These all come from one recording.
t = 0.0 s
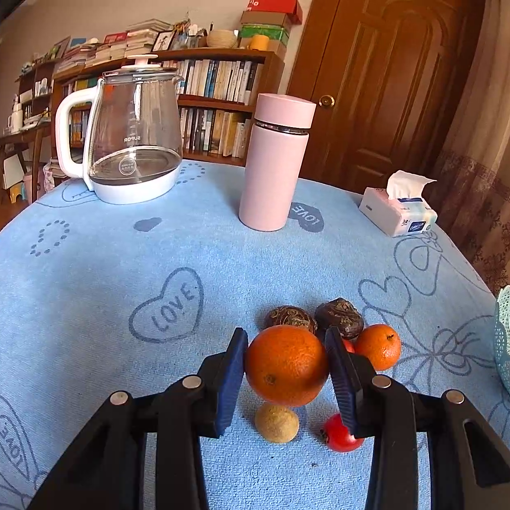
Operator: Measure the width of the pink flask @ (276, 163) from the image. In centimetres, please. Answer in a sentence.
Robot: The span of the pink flask @ (276, 163) from edge to edge is 6 cm.
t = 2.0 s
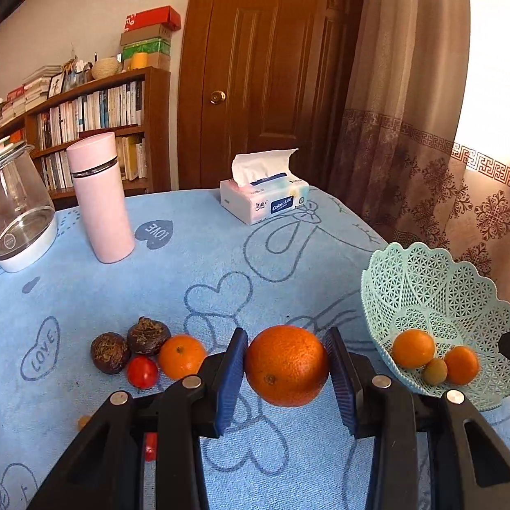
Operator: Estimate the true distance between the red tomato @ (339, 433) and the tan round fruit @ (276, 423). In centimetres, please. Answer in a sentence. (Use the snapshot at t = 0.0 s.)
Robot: Measured in 3D, the distance from the red tomato @ (339, 433) to the tan round fruit @ (276, 423) is 4 cm.
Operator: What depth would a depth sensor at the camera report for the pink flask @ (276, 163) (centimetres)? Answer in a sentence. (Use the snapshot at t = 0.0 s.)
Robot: Seen from the camera, the pink flask @ (276, 163) lies at a depth of 25 cm.
